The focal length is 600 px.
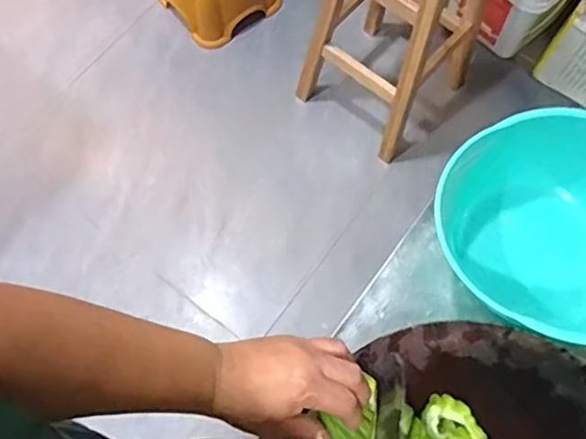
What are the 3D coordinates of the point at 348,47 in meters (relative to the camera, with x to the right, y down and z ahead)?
(0.138, -0.436, 1.540)

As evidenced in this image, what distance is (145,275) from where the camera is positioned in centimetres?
133.4

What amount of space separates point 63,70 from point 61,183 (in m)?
0.31

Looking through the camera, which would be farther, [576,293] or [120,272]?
[120,272]

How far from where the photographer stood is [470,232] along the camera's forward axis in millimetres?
625

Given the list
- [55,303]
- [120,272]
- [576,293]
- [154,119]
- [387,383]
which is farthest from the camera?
[154,119]

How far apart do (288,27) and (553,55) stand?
637 millimetres

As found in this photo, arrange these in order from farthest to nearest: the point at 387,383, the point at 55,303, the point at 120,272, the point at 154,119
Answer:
1. the point at 154,119
2. the point at 120,272
3. the point at 387,383
4. the point at 55,303

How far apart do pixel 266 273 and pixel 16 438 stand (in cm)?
109.3

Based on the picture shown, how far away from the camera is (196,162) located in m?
1.44

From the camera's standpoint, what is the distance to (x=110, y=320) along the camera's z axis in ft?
1.29

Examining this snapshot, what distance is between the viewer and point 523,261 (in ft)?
2.06

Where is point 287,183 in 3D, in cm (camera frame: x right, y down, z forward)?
(-1.4, -8.5, 141.9)

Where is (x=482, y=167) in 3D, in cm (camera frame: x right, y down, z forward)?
(18.0, -4.9, 58.9)

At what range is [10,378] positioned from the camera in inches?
13.03

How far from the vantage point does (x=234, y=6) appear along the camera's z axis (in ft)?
4.92

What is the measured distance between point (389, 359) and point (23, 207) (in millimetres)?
1123

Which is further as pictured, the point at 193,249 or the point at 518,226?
the point at 193,249

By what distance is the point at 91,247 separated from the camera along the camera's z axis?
135.6 centimetres

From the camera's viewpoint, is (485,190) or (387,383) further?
(485,190)

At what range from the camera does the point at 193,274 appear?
1337 mm

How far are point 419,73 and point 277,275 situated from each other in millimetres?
518

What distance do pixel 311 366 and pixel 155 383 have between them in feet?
0.38
